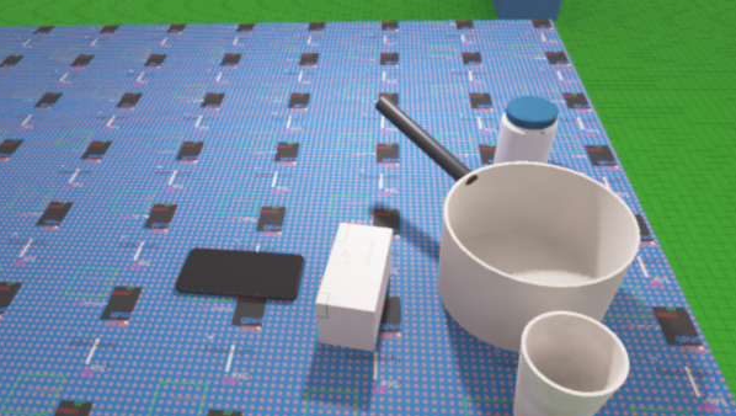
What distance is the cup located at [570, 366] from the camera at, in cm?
Roughly 55.7 cm from the viewpoint.
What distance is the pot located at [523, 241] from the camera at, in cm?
Roughly 75.4 cm from the viewpoint.
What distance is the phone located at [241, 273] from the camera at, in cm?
Roughly 70.1 cm from the viewpoint.
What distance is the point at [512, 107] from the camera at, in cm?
Roughly 81.6 cm from the viewpoint.
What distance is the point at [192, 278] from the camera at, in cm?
Roughly 69.4 cm from the viewpoint.
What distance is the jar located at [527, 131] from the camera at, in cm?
Roughly 80.2 cm from the viewpoint.
